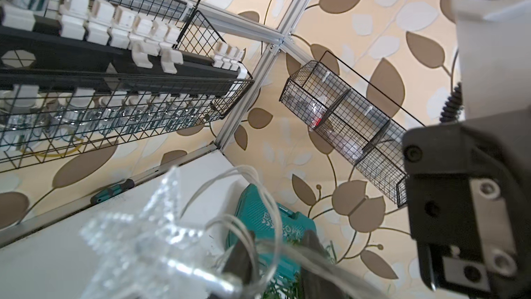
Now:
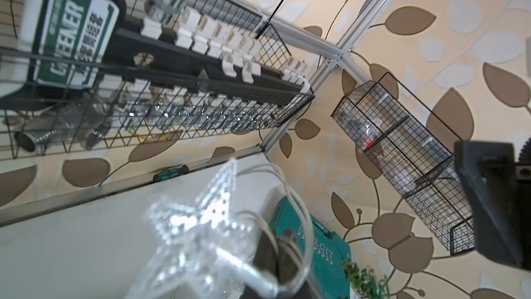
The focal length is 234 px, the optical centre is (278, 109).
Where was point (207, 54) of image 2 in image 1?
[110, 45]
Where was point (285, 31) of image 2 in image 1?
[217, 18]
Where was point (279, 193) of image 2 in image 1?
[240, 186]
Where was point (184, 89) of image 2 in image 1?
[91, 90]
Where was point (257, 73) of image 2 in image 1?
[179, 61]
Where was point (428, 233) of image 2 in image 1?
[378, 192]
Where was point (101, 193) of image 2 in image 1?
[23, 232]
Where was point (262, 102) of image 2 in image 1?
[196, 94]
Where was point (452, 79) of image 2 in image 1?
[382, 50]
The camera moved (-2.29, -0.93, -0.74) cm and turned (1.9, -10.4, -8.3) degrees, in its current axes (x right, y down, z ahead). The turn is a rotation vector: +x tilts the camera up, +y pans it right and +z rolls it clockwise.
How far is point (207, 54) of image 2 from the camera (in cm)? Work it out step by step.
Same point in image 1: (110, 45)
Lens distortion: small
Corrected for the turn = (110, 45) rotated by (-1.9, 10.4, 8.3) degrees = (177, 41)
Disparity in x = 177 - 207 = -30 px
Pixels from centre = 177 - 278 = -101 px
Depth = (focal length * move right - pixels from centre * move ahead) / disparity = (234 * (-2.29) - (-101) * (-0.74)) / (-30) = (-535.86 - 74.74) / (-30) = -610.6 / (-30) = 20.4 cm
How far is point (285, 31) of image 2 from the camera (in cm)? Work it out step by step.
Same point in image 1: (217, 18)
Lens distortion: small, but non-square pixels can throw off triangulation
Depth ~ 45.4 cm
